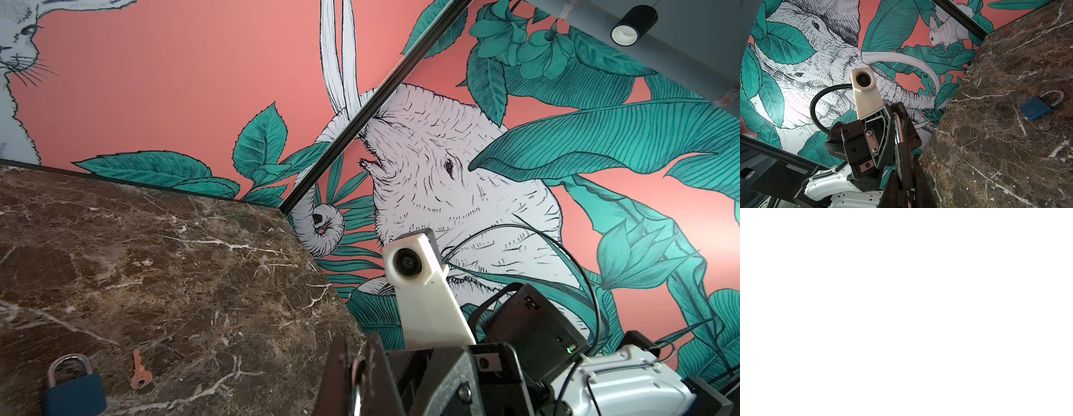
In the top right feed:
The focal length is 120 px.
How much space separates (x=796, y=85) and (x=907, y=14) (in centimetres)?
62.8

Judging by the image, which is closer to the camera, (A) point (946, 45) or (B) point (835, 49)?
(B) point (835, 49)

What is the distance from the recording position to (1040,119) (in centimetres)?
25.6

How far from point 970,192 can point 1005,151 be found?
0.14m

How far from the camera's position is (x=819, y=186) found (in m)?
0.29

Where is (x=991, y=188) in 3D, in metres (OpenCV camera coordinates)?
(0.208, 0.182, 0.279)

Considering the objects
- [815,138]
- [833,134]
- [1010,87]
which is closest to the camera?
[833,134]

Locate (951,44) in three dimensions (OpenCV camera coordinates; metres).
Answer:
(0.252, -0.323, 0.634)

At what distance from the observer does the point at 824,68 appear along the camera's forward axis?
56.1cm

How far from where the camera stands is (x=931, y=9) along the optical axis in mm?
594

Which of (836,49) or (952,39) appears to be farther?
(952,39)

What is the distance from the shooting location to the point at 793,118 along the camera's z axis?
0.59 m

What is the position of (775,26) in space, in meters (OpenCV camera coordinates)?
(-0.556, -0.330, 0.503)

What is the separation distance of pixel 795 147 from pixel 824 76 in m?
0.39

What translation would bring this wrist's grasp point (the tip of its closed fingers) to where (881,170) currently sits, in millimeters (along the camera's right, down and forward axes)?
(-42, 57, 121)

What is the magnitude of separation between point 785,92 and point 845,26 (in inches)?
16.16

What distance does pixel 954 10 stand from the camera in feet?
1.93

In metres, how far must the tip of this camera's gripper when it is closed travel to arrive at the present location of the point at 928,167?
0.50

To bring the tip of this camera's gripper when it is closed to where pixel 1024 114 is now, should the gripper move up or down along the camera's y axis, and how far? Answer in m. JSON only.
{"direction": "up", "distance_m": 0.036}

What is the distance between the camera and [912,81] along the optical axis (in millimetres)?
633

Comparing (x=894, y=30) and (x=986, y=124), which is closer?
(x=986, y=124)

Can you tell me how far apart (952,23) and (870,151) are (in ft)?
2.38

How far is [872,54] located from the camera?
1.909ft

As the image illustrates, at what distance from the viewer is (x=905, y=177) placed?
7.6cm

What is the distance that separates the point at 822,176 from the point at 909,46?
0.60 m

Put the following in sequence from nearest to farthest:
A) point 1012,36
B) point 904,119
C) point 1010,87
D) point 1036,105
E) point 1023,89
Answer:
1. point 904,119
2. point 1036,105
3. point 1023,89
4. point 1010,87
5. point 1012,36

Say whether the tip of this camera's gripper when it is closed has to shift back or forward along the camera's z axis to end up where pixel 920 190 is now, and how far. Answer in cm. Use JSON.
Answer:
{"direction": "back", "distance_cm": 2.9}
